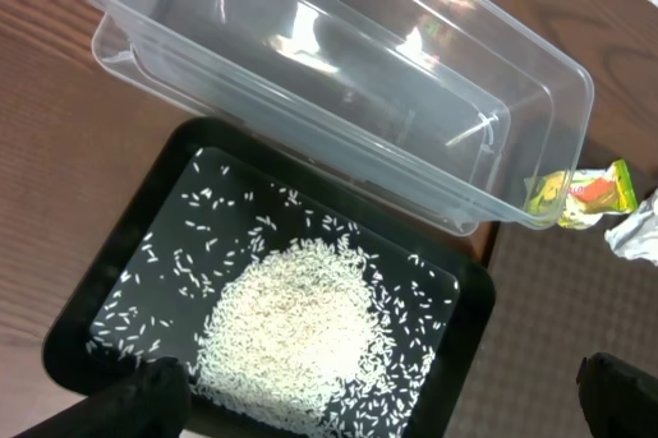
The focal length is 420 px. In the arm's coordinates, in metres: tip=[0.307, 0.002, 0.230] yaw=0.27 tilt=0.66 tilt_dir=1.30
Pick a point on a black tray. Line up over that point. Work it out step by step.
Black tray: pixel (84, 372)
Spot straight below the gripper: (264, 302)
Error right in the image ≈ -0.112 m
Error up in the image ≈ -0.043 m
Image right, in the arm's axes = (cos(yaw), sin(yaw)) = (cos(0.27), sin(0.27)) = (0.964, 0.267)
Image up, in the arm's axes = (-sin(yaw), cos(yaw)) = (-0.267, 0.964)
Move = error right * image right + error up * image up = -0.112 * (0.964, 0.267) + (-0.043) * (-0.267, 0.964) = (-0.096, -0.071) m
Target = tip + move = (0.307, 0.002) + (-0.096, -0.071) = (0.211, -0.069) m
Length of the move = sqrt((-0.096)^2 + (-0.071)^2) = 0.119 m
Lined up before moving (within 0.02 m)? 0.119 >= 0.02, so no
